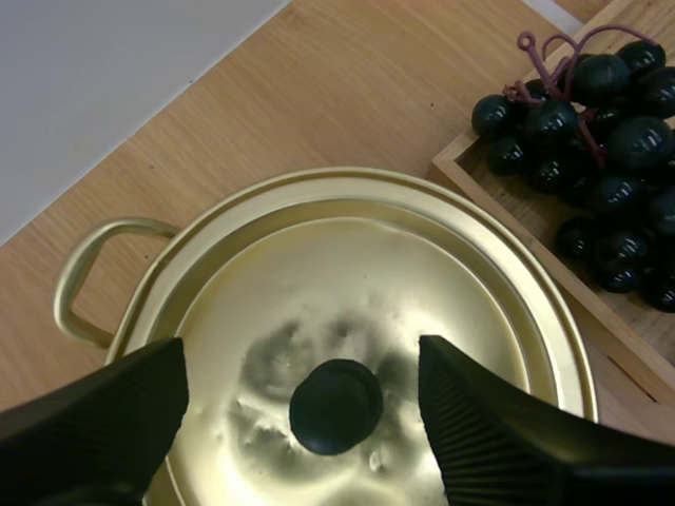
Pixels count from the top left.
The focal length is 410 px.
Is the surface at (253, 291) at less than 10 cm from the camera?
no
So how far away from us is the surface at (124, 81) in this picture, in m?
I'd estimate 0.270 m.
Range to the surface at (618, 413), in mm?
201 mm, roughly.
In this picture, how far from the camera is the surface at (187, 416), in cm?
Maybe 15.1 cm.
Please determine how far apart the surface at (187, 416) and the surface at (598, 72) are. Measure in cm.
Around 21.1 cm, point to point.
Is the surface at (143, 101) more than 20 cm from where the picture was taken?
yes
